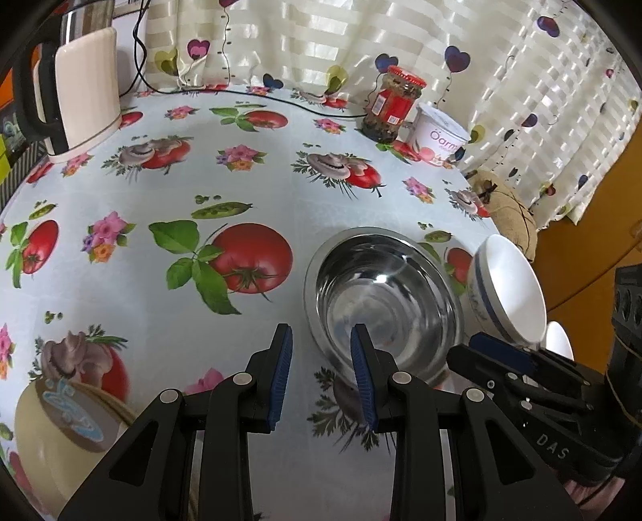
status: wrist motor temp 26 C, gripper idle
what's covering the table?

a white tablecloth with a vegetable and flower print

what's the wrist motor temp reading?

The wrist motor is at 26 C.

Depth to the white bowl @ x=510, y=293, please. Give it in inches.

approx. 8.1in

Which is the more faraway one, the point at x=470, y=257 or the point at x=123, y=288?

the point at x=470, y=257

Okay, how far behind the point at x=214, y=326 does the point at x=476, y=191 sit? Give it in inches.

approx. 15.2in

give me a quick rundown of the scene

A table with a printed cloth holds a shiny metal bowl in the middle, with other bowls near the left and right edges. A kettle, a jar with a red lid and a white tub sit toward the back, in front of a curtain with a heart pattern. Black gripper jaws reach in from the bottom, and another black robotic device is on the right.

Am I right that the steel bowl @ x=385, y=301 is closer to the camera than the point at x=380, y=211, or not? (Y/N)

Y

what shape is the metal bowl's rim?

round

